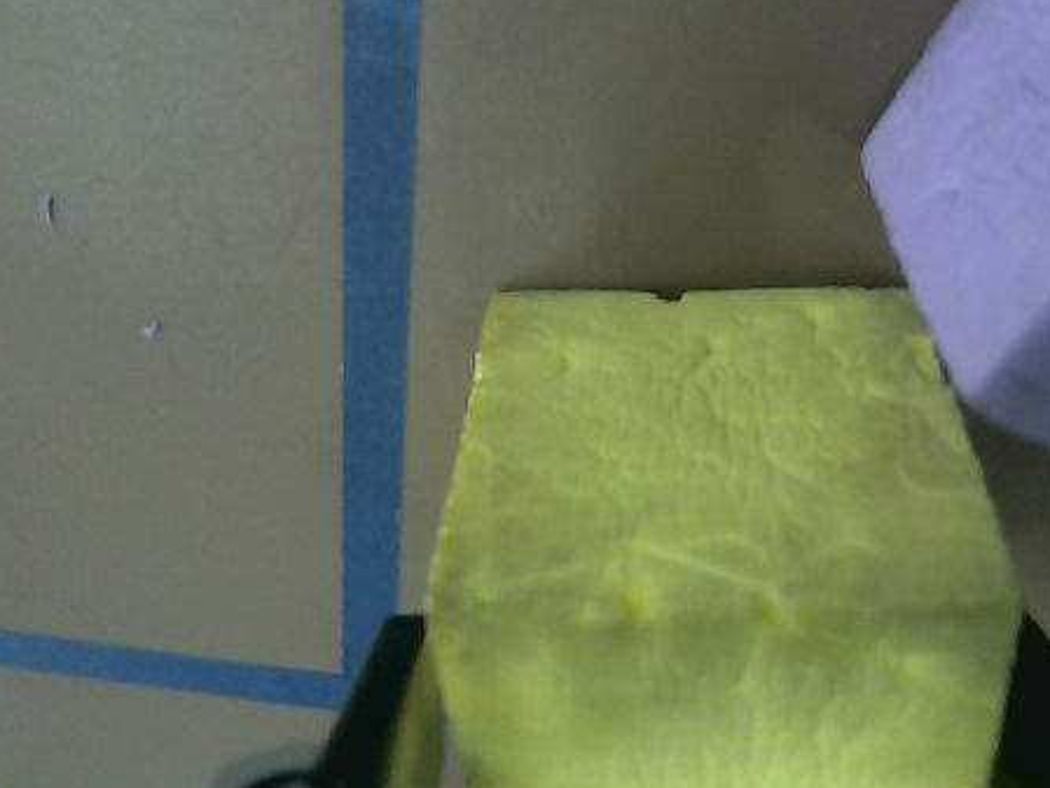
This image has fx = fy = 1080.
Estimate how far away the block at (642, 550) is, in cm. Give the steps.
True size ≈ 5.9 cm
Endpoints: (438, 550), (1004, 550)
Apparent size = 1004 − 438 = 566 px
Distance from the camera = focal length × true size ÷ apparent size = 1080 × 5.9 ÷ 566 = 11.3 cm
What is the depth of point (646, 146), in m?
0.147
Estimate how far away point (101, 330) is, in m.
0.167
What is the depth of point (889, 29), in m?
0.137
